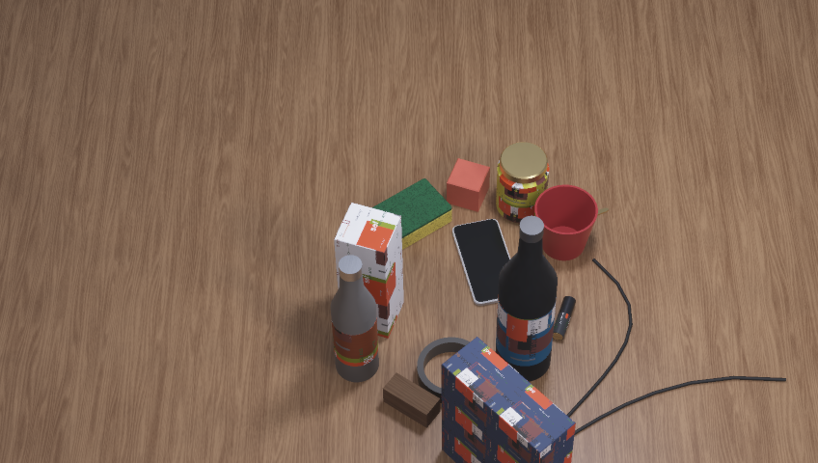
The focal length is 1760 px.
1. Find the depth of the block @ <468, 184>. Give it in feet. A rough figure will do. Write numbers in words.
eight feet
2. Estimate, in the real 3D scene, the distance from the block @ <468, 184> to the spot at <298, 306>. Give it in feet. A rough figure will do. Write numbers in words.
one foot
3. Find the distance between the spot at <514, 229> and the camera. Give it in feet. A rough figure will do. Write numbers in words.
eight feet
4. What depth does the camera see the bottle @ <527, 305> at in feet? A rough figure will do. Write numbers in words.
seven feet
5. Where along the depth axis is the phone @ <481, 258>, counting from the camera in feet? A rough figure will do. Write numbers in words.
eight feet
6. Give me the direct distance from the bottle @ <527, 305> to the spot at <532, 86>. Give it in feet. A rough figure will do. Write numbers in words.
two feet
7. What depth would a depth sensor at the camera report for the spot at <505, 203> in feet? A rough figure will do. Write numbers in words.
eight feet
